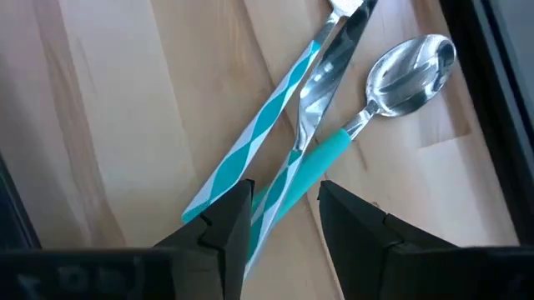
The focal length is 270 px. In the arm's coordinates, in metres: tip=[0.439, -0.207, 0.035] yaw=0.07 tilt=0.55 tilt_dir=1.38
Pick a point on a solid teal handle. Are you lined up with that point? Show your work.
Solid teal handle: pixel (313, 167)
Spot straight below the gripper: (280, 195)
Error right in the image: about 0.019 m
Error up in the image: about 0.014 m
Image right, in the arm's axes = (cos(yaw), sin(yaw)) = (cos(0.07), sin(0.07)) = (0.998, 0.070)
Image up, in the arm's axes = (-sin(yaw), cos(yaw)) = (-0.070, 0.998)
Move = error right * image right + error up * image up = 0.019 * (0.998, 0.070) + 0.014 * (-0.070, 0.998) = (0.018, 0.015) m
New position = tip + move = (0.439, -0.207) + (0.018, 0.015) = (0.457, -0.192) m
Distance to move = sqrt(0.018^2 + 0.015^2) = 0.023 m
Lined up (within 0.02 m)? 0.023 >= 0.02, so no
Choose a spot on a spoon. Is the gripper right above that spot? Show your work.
Spoon: pixel (409, 68)
Spot straight below the gripper: (280, 195)
Error right in the image: about 0.074 m
Error up in the image: about 0.071 m
Image right, in the arm's axes = (cos(yaw), sin(yaw)) = (cos(0.07), sin(0.07)) = (0.998, 0.070)
Image up, in the arm's axes = (-sin(yaw), cos(yaw)) = (-0.070, 0.998)
Move = error right * image right + error up * image up = 0.074 * (0.998, 0.070) + 0.071 * (-0.070, 0.998) = (0.069, 0.076) m
New position = tip + move = (0.439, -0.207) + (0.069, 0.076) = (0.508, -0.131) m
Distance to move = sqrt(0.069^2 + 0.076^2) = 0.103 m
Lined up (within 0.02 m)? 0.103 >= 0.02, so no
